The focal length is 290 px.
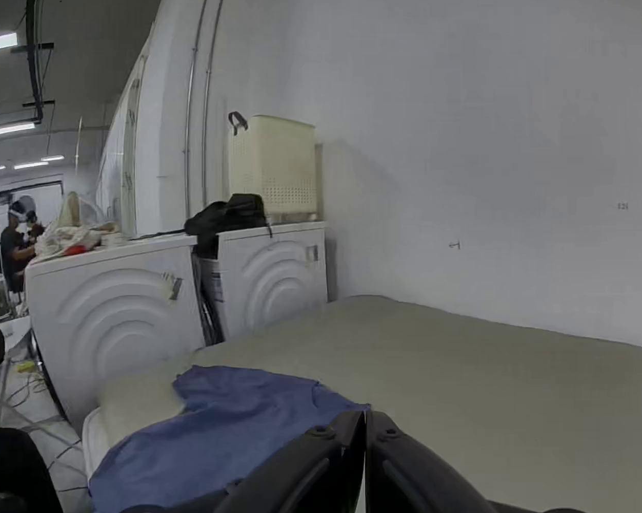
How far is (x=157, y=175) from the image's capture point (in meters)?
1.592

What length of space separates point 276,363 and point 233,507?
0.722m

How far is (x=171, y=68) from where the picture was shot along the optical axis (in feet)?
4.971

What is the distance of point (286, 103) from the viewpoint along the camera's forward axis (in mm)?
1661

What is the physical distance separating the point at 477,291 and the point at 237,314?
92.3 cm

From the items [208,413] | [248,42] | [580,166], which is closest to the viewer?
[208,413]

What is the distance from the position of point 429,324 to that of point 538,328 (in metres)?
0.400

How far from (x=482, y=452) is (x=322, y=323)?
2.313 feet

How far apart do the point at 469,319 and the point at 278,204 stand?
925mm

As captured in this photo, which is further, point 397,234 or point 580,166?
point 397,234

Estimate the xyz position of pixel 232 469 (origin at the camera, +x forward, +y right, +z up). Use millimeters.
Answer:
(369, -155, -331)

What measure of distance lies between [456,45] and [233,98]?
1.513 meters

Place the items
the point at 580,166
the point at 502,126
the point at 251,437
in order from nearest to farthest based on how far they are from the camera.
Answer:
the point at 251,437 → the point at 580,166 → the point at 502,126

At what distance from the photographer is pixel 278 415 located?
19.90 inches

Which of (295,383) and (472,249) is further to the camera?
(472,249)

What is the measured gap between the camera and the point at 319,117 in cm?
148.9

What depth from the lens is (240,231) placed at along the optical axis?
103.8 cm

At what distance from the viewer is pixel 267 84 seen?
1773 mm

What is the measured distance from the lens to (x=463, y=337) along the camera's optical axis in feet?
2.635

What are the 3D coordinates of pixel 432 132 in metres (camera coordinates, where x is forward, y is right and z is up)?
(1.072, 0.436, 0.519)

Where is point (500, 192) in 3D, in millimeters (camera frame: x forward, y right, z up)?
(913, 645, 252)

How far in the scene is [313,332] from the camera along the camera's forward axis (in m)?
0.927
